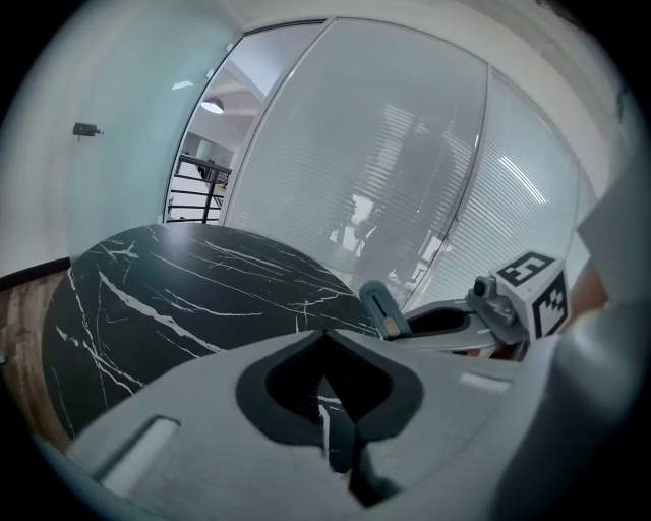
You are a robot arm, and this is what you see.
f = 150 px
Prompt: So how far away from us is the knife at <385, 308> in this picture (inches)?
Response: approximately 5.5 in

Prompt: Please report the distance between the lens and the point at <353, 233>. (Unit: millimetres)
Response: approximately 696 mm

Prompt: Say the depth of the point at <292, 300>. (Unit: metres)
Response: approximately 0.387 m

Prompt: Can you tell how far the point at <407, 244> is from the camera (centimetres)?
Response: approximately 65.2 cm

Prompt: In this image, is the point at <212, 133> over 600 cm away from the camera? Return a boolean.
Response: false

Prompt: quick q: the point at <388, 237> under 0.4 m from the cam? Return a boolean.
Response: false

